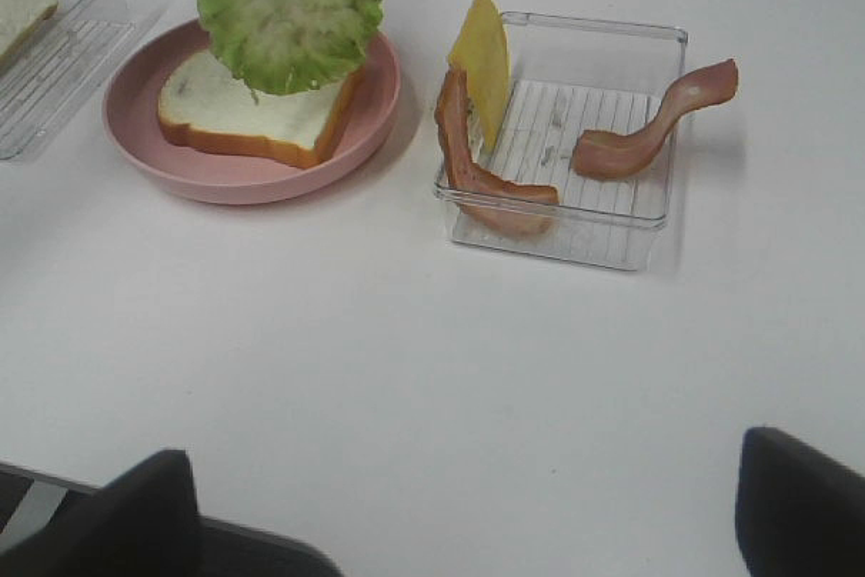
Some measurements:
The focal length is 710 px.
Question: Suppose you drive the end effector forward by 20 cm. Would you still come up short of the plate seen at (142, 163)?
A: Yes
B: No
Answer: A

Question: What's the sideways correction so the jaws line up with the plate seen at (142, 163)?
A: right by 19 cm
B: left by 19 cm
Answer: B

